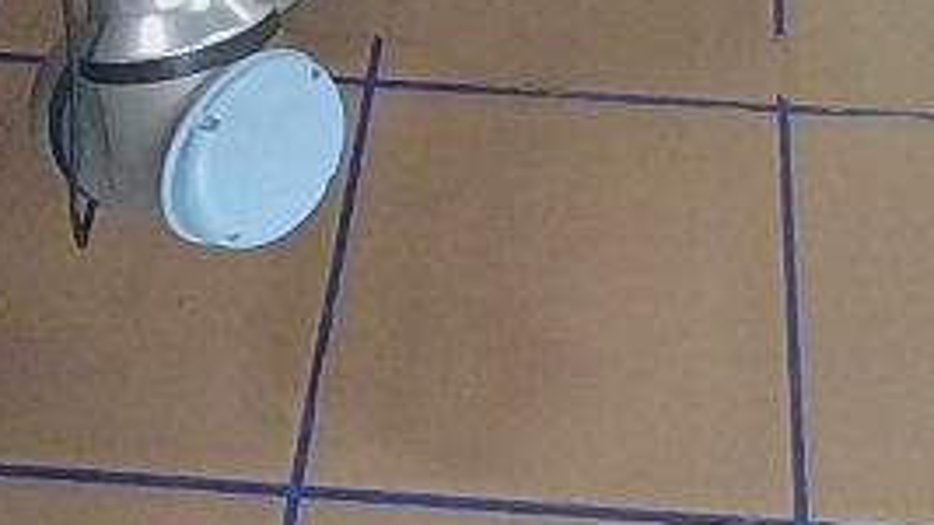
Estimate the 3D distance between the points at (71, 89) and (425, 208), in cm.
44.9
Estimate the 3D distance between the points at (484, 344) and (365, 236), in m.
0.153
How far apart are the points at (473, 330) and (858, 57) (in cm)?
47.4
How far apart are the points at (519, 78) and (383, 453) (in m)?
0.394
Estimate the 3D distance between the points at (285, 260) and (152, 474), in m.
0.213
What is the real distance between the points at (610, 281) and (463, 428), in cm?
18.2
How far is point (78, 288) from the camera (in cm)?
112.8
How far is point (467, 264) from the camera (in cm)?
114.1
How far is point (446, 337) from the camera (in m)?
1.102
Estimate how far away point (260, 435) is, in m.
1.052
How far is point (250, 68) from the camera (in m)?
0.705
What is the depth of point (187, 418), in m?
1.058
